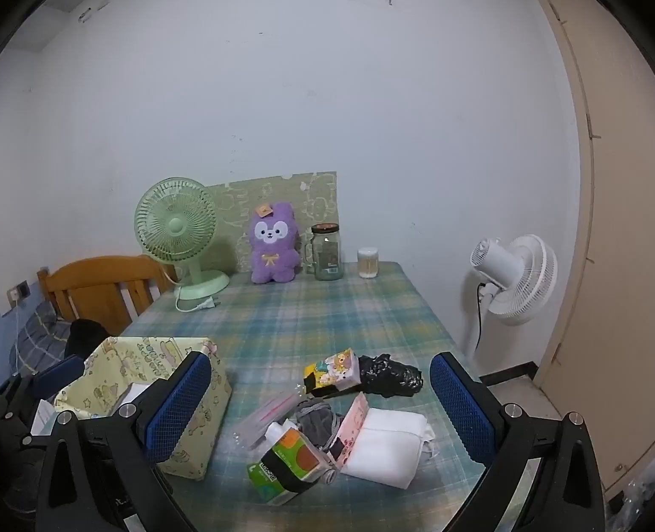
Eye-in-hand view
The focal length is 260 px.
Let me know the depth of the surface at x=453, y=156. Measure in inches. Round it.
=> 27 inches
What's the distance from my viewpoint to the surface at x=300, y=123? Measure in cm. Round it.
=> 66 centimeters
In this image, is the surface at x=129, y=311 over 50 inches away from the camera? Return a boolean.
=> False
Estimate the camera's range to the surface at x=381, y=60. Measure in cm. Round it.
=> 59 centimeters
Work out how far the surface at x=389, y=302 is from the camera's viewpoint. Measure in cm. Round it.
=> 55 centimeters
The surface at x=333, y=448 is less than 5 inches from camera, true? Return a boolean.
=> False
